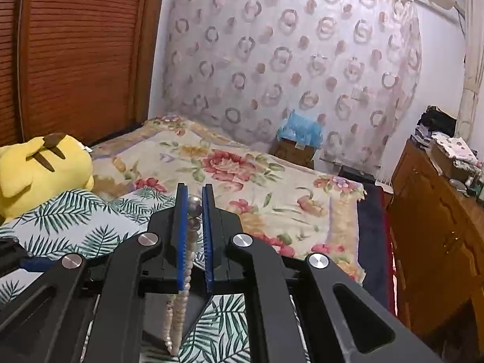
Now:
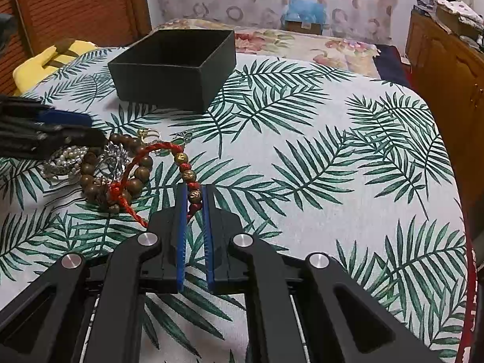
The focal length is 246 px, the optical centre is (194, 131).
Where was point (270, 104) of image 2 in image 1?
[230, 354]
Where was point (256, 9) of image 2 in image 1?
[255, 117]
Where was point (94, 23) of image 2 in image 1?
[91, 104]
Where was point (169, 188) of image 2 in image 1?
out of view
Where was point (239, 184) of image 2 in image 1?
out of view
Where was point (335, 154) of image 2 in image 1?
out of view
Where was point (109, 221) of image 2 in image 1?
out of view
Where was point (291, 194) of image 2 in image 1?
out of view
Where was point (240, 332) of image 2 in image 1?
out of view
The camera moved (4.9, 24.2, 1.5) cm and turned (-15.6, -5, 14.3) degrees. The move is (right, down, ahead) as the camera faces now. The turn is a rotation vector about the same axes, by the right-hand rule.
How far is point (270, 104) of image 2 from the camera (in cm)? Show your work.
Same point in image 1: (230, 354)
Lens distortion: too large to triangulate
Estimated depth ≈ 27.6 cm
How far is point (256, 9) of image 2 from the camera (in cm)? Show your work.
Same point in image 1: (255, 117)
Lens distortion: too large to triangulate
Estimated depth ≈ 191.6 cm
